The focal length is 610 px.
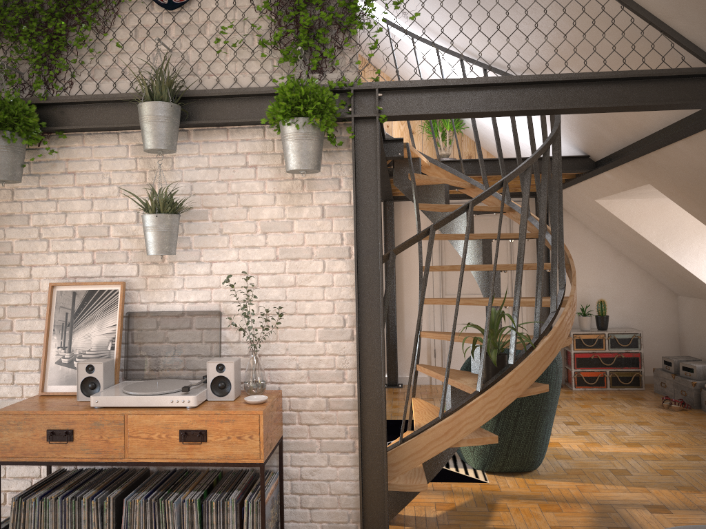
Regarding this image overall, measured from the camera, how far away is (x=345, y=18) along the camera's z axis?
124 inches

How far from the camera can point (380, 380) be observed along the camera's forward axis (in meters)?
3.10

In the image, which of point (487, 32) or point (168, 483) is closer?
point (168, 483)

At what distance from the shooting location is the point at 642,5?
9.97 ft

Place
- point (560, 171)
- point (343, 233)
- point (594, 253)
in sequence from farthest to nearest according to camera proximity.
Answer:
point (594, 253)
point (560, 171)
point (343, 233)

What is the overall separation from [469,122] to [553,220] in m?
3.59

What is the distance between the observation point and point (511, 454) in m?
4.47

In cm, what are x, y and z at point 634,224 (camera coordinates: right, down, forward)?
(296, -15, 642)

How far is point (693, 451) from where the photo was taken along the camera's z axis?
4971 mm

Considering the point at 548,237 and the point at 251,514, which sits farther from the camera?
the point at 548,237

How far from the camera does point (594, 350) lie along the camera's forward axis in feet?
23.8

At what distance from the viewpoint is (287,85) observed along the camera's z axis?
2.88 meters

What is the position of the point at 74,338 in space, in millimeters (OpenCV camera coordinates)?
(-1458, 523, 3193)

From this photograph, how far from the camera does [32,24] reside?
3.24 metres

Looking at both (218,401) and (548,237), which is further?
(548,237)

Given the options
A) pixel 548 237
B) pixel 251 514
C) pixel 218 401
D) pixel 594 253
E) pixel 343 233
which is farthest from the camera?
pixel 594 253

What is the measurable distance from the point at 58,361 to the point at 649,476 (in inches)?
159

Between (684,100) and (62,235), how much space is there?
3.29 meters

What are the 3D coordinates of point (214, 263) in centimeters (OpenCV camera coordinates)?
(-73, 13, 323)

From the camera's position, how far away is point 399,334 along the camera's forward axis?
784 centimetres

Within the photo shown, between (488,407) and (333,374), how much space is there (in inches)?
33.8

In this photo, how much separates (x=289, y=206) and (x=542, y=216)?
5.05ft

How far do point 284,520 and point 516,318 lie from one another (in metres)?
1.65
